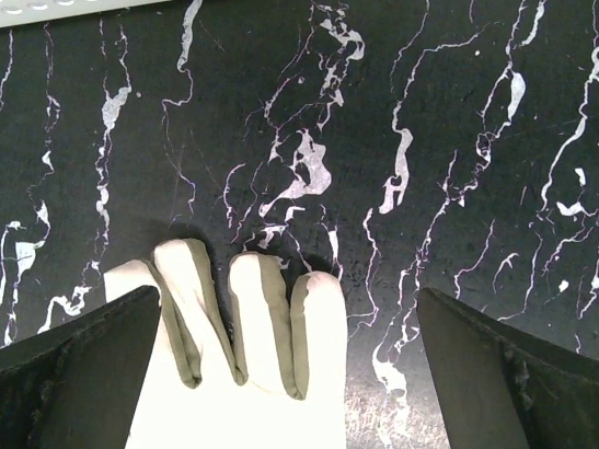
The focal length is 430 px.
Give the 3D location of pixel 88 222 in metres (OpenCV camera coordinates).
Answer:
(-0.133, -0.001, 0.267)

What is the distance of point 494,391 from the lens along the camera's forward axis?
93mm

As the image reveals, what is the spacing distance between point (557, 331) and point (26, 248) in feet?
1.122

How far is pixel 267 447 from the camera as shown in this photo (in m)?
0.267

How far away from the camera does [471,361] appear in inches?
4.13

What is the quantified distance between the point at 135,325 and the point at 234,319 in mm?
140

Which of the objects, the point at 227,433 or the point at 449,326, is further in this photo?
the point at 227,433

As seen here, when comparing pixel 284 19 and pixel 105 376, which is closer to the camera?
pixel 105 376

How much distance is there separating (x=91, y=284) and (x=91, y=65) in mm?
136

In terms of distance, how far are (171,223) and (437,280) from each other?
170mm

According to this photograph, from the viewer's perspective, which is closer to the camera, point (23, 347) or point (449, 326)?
point (23, 347)

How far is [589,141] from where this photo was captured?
0.263 meters

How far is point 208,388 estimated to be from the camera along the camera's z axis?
0.837 feet

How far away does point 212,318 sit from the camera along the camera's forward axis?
0.257m

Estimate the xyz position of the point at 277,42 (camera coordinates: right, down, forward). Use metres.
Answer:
(-0.013, -0.108, 0.259)

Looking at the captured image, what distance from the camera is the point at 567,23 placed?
0.259m

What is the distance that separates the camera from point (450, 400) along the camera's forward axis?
0.386 feet

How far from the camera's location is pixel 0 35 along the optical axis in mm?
260

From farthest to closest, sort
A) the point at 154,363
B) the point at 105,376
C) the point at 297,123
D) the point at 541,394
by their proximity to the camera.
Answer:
the point at 297,123
the point at 154,363
the point at 105,376
the point at 541,394

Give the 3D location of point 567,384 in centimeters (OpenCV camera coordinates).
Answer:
(4.4, 2.6, 6.9)

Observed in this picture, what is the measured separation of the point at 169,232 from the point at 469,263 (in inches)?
7.40

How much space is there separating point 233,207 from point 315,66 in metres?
0.098

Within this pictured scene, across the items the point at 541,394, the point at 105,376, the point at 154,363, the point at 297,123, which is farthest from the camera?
the point at 297,123
